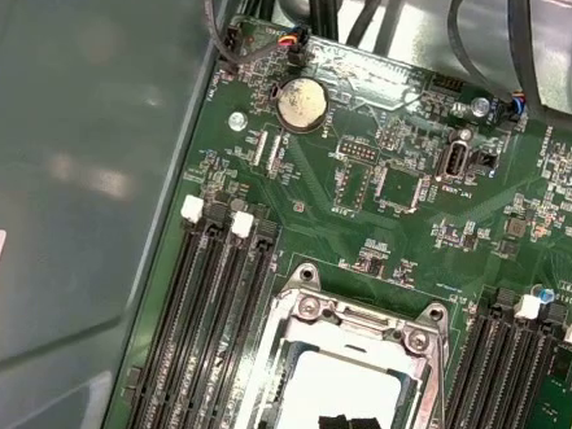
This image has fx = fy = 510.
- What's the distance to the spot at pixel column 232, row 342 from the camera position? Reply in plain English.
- Close to 209 millimeters.
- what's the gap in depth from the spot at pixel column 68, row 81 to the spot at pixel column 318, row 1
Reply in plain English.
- 102 millimeters.
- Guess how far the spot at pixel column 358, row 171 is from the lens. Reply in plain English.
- Roughly 213 millimeters from the viewpoint.
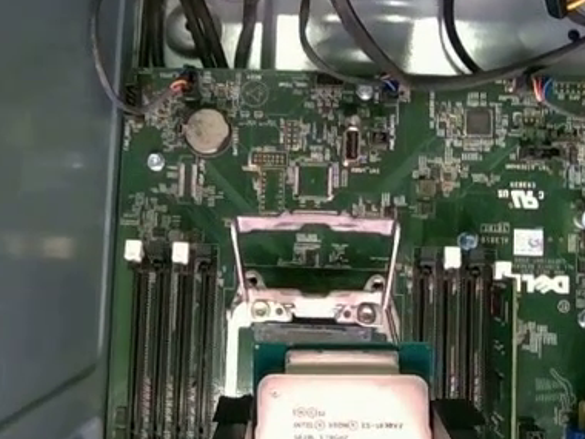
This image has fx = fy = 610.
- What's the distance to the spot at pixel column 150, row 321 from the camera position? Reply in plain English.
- Close to 277 millimeters.
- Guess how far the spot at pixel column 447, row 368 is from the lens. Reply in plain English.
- Roughly 269 millimeters from the viewpoint.
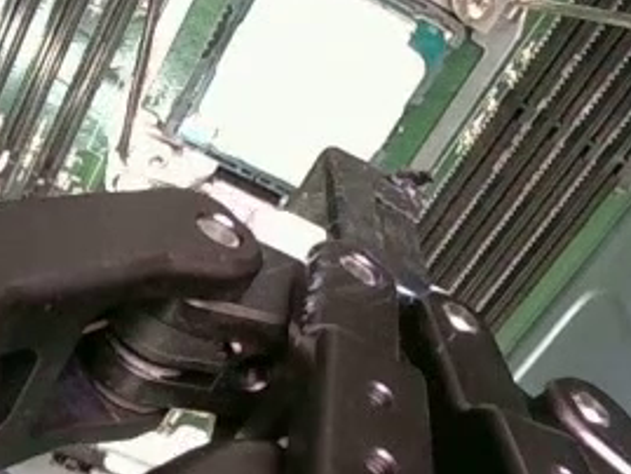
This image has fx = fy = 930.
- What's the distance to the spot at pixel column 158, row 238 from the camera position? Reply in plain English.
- Close to 103 millimeters.
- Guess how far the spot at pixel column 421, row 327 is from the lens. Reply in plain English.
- Roughly 129 millimeters from the viewpoint.
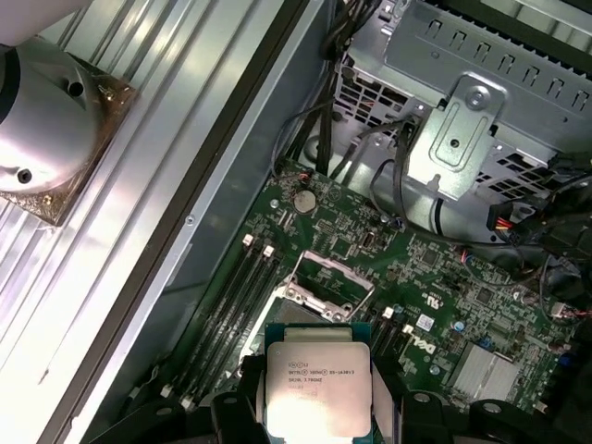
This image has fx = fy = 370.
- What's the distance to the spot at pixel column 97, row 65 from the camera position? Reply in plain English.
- Close to 378 millimeters.
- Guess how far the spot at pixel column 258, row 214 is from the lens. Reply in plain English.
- Roughly 335 millimeters from the viewpoint.
